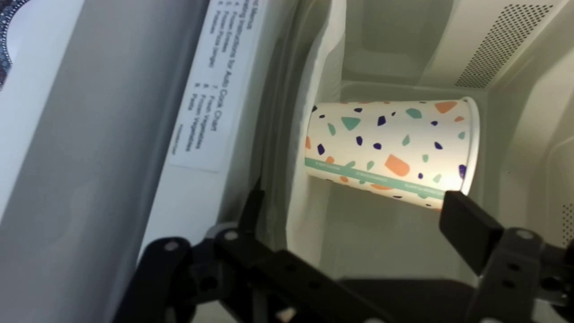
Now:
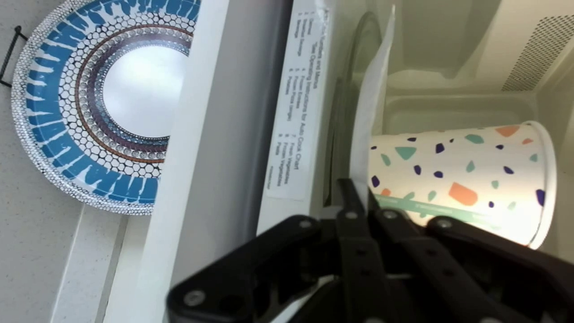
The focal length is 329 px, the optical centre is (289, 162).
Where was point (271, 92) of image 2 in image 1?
[196, 35]
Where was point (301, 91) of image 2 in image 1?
[230, 30]
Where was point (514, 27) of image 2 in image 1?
[477, 13]
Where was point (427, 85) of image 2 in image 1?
[383, 72]
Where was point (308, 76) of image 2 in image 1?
[242, 13]
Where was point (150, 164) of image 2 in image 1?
hidden
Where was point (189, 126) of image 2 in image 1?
[46, 44]
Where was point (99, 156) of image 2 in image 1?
out of view
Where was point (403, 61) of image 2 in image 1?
[361, 41]
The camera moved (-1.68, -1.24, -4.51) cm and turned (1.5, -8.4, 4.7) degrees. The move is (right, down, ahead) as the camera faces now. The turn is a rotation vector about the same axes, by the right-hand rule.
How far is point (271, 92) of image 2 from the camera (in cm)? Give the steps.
Same point in image 1: (196, 35)
Lens distortion: small
With the camera's turn undone = (196, 35) rotated by (-1.5, 8.4, -4.7) degrees = (238, 54)
Disparity in y = 54 − 92 = -38 px
Pixels from centre = 54 − 162 = -108 px
Depth = (focal length × move down − pixels from centre × move ahead) ÷ disparity = (329 × (-1.24) − (-108) × (-4.51)) ÷ (-38) = (-407.96 − 487.08) ÷ (-38) = -895.04 ÷ (-38) = 23.6 cm
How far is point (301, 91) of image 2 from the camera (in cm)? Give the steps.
Same point in image 1: (230, 30)
Lens distortion: small
With the camera's turn undone = (230, 30) rotated by (-1.5, 8.4, -4.7) degrees = (269, 45)
Disparity in y = 45 − 91 = -46 px
Pixels from centre = 45 − 162 = -117 px
Depth = (focal length × move down − pixels from centre × move ahead) ÷ disparity = (329 × (-1.24) − (-117) × (-4.51)) ÷ (-46) = (-407.96 − 527.67) ÷ (-46) = -935.63 ÷ (-46) = 20.3 cm
